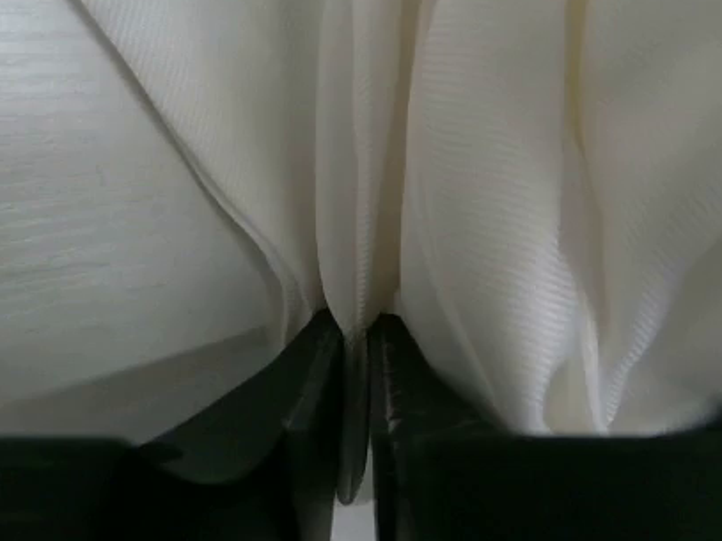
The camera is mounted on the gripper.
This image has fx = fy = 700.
How far does pixel <506, 396> lie from the point of view of this shot? [centimetres] No need to be exact.
Answer:
~10 cm
How far does pixel <678, 227> lie from the point of view of this shot? [centimetres] No need to be exact.
Answer:
~12 cm
How far does pixel <563, 87> lie from the point of view of this shot? [centimetres] No need to be exact.
Answer:
~12 cm
How far does pixel <87, 245> lie from the point of view of this shot? [centimetres] No need to be exact.
Answer:
~11 cm
How far does pixel <612, 348> lie from the point of view of this shot? [centimetres] No need to be exact.
Answer:
~13 cm
How far does pixel <630, 399> lie from the point of view of this shot? [centimetres] No need to be exact.
Answer:
~15 cm
Tell me the distance between pixel <563, 87> and pixel <678, 227>. [centimetres] No need to be exact.
Answer:
~3 cm
please estimate depth for pixel <31, 55>
[centimetres] No need to be exact.
Answer:
~10 cm
